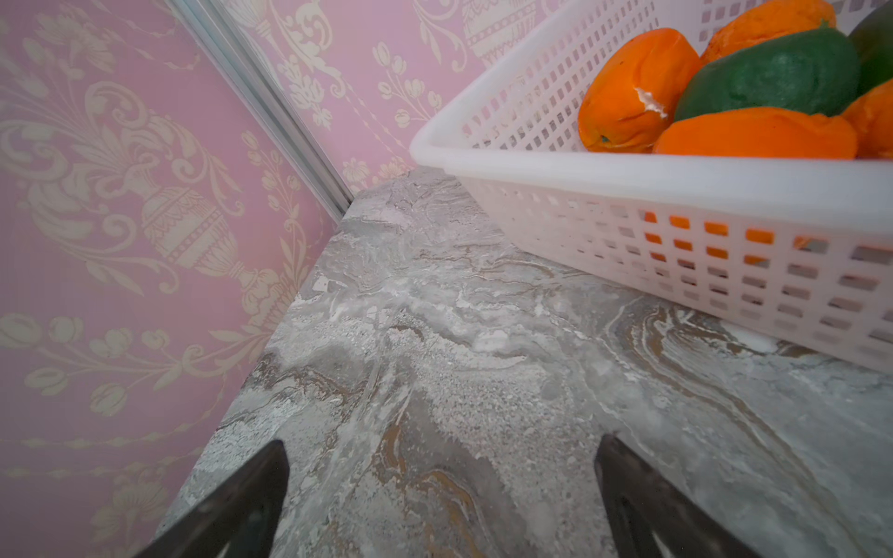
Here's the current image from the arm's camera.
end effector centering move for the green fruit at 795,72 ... Right 16.6 centimeters, up 10.1 centimeters
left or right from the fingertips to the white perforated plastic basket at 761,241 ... Right
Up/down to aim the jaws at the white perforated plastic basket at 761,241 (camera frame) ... Up
